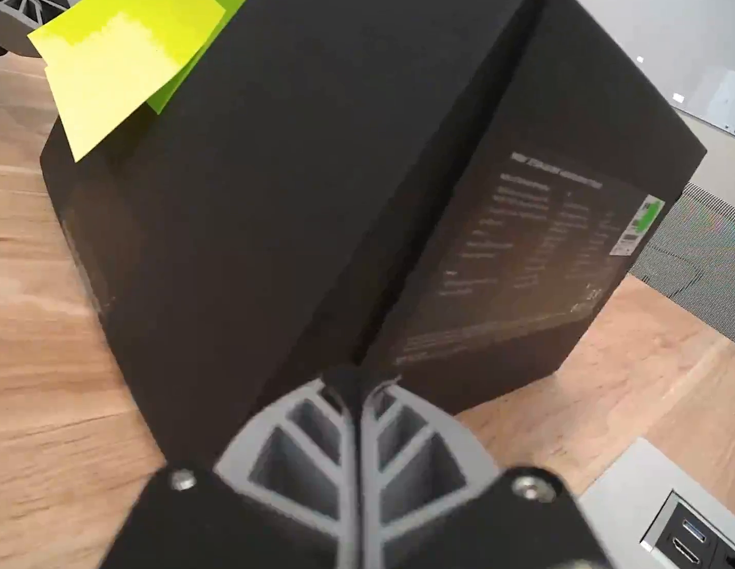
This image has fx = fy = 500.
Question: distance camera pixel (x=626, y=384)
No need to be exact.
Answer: 35 cm

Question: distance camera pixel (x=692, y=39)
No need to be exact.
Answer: 203 cm

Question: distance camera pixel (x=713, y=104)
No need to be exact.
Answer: 200 cm

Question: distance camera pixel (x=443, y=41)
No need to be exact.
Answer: 10 cm

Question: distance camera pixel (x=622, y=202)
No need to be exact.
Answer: 20 cm

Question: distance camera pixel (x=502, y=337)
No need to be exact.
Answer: 20 cm

